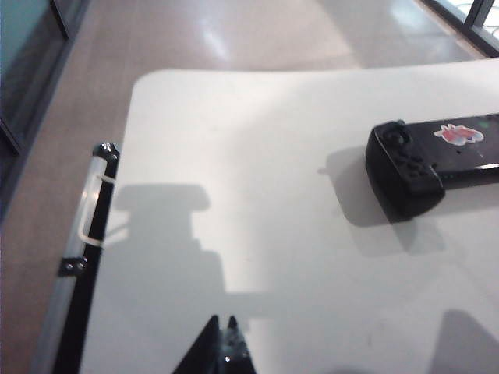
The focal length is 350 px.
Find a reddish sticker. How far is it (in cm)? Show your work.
Position in the image: (458, 135)
Edges: (434, 132), (482, 138)
Size in pixels = sqrt((482 - 434)**2 + (138 - 132)**2) = 48 px
Actual size ~ 5.0 cm
Depth = focal length * actual size / size in pixels = 350 * 5.0 / 48 = 36.5 cm
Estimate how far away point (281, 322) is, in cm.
27.9
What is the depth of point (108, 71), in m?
1.845
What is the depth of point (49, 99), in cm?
166.4
